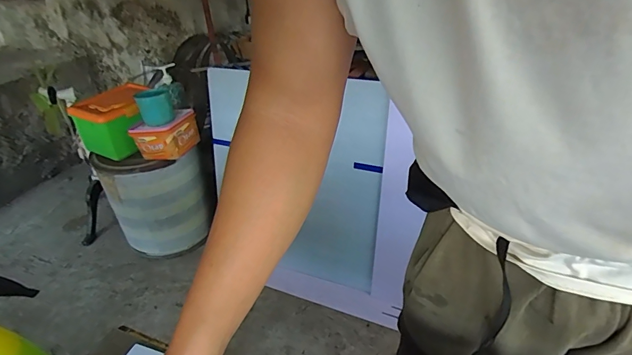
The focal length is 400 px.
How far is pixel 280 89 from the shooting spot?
1.109 ft

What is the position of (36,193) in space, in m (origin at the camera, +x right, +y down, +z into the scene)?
(-1.475, 0.083, 2.110)

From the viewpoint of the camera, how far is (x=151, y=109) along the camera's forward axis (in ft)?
4.48

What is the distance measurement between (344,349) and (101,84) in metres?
2.06

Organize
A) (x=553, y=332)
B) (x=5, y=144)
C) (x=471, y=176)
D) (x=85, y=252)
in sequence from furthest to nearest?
(x=5, y=144) > (x=85, y=252) > (x=553, y=332) > (x=471, y=176)

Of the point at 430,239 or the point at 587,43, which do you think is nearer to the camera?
the point at 587,43

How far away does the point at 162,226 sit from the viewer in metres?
1.59

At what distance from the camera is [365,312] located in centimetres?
140.0

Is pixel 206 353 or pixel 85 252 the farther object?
pixel 85 252

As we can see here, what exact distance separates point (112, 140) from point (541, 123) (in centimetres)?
146.1

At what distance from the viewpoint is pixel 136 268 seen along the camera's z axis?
5.397 ft

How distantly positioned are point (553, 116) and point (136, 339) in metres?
0.49

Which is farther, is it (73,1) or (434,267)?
(73,1)

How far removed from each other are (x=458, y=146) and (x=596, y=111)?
0.10 m

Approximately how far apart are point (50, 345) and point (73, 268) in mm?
365

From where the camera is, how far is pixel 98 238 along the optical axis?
1806 mm

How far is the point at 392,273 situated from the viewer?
1.34 m

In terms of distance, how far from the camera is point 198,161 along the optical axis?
162.0 centimetres

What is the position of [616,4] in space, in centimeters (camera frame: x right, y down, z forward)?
(13.5, -7.8, 18.0)

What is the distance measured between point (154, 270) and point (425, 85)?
1.60m

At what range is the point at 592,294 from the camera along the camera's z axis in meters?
0.40

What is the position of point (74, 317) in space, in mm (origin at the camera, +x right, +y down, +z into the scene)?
(-870, 503, 1437)

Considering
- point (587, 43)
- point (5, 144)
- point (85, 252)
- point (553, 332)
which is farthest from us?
point (5, 144)
